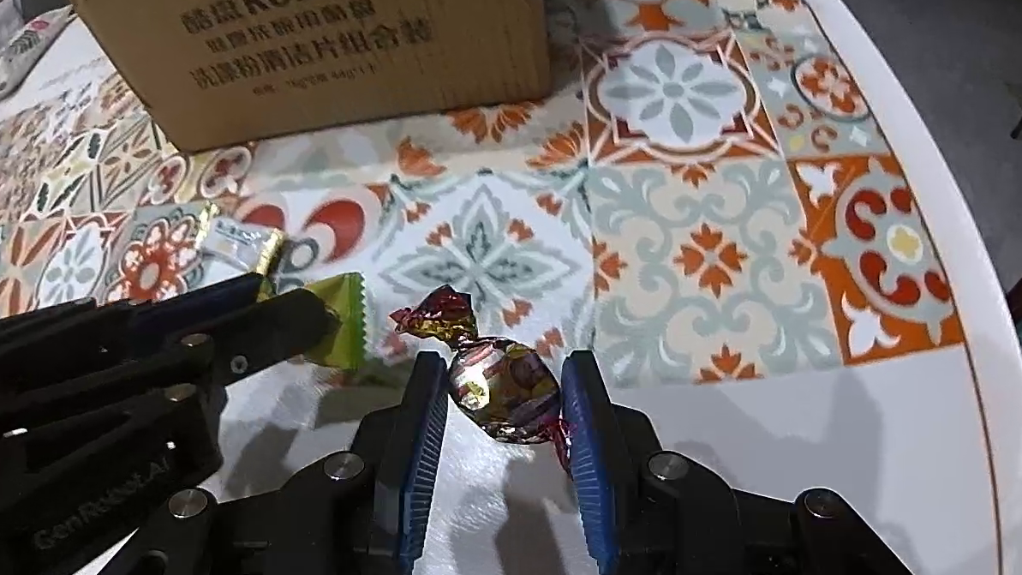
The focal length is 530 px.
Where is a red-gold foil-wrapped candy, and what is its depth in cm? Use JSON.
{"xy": [503, 386], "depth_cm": 10.8}
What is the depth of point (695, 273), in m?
0.191
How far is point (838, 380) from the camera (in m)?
0.155
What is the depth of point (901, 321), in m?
0.159
